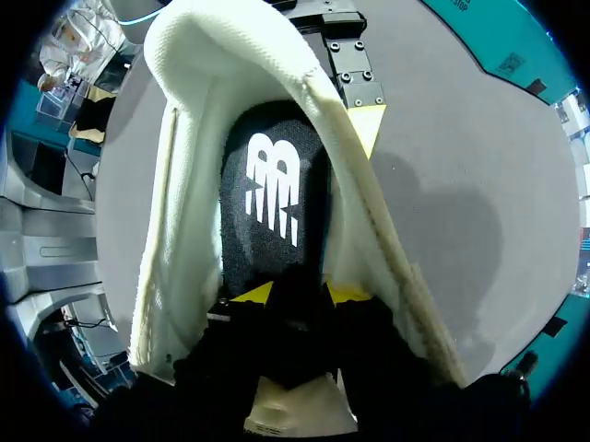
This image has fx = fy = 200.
Input: Say the depth of point (387, 116). In centimetres, please. Just the number.
Output: 12.9
Input: Distance of point (446, 180) from the lens? In centimetres, please. Just the number.
Output: 11.8
Input: Estimate depth: point (269, 234). In centimetres, please. Just the number.
Output: 11.1
Input: If you stretched a string from point (407, 95) straight to point (387, 116), how long would it be? In centimetres, please. Just the number.
Output: 3.4
Input: How far from the camera would you say point (442, 154) is? In centimetres, please. Just the number.
Output: 11.9
Input: Say the depth of point (427, 242). In centimetres, please. Just the number.
Output: 11.9
Input: Is it more than 6 cm from the camera to point (401, 213)? True or false?
Output: true
Input: Between point (442, 154) and point (269, 234), what's the distance? In centimetres, please. Just the number.
Output: 14.4
